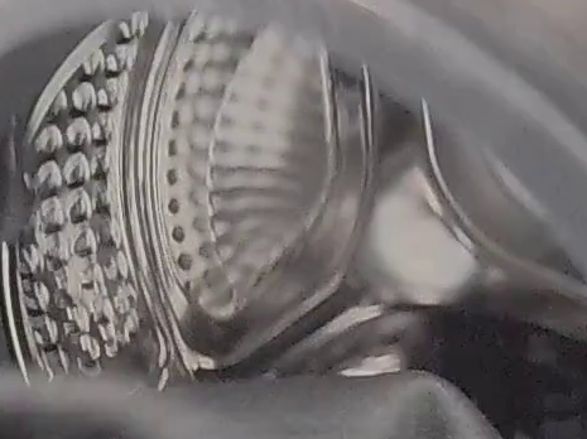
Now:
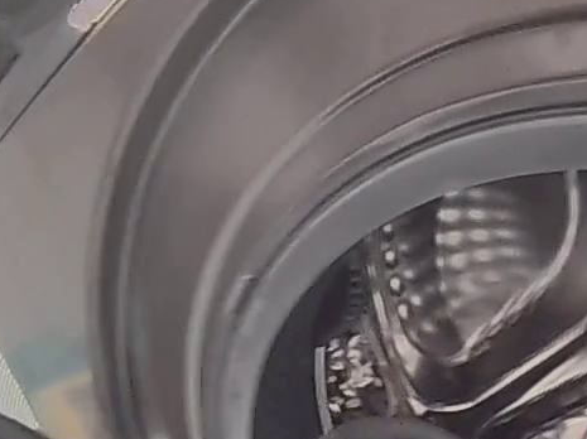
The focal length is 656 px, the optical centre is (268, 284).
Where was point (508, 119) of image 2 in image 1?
out of view
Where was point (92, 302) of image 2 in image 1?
out of view
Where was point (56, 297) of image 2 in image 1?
out of view
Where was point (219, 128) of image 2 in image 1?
out of view
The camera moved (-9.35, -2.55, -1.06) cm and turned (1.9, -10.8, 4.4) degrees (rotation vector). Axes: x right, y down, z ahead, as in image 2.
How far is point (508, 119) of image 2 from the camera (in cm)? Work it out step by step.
Match in image 1: out of view, so can't triangulate
Depth by eye: about 16.4 cm
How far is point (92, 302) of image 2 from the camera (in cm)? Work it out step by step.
Match in image 1: out of view, so can't triangulate
Depth by eye: about 30.0 cm
